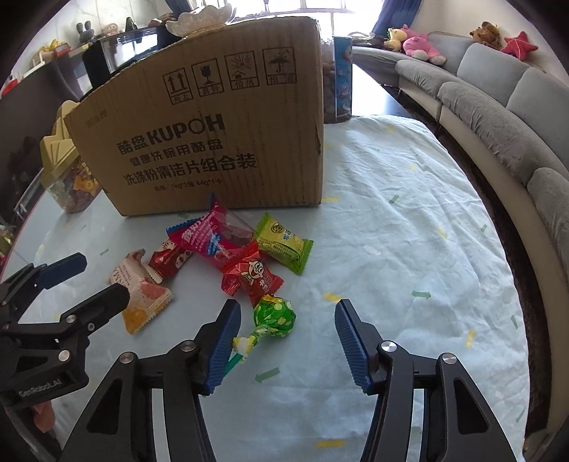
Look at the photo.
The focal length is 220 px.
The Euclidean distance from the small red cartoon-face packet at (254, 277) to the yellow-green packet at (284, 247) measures 33 millimeters.
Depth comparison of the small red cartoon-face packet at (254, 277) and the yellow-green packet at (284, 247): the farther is the yellow-green packet.
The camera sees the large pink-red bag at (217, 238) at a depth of 139 millimeters.
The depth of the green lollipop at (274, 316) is 116 millimeters.
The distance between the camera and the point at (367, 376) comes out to 64 millimeters.
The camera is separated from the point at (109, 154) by 133 millimeters.
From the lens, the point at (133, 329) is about 127 millimeters away.
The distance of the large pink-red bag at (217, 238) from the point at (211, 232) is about 6 millimeters.
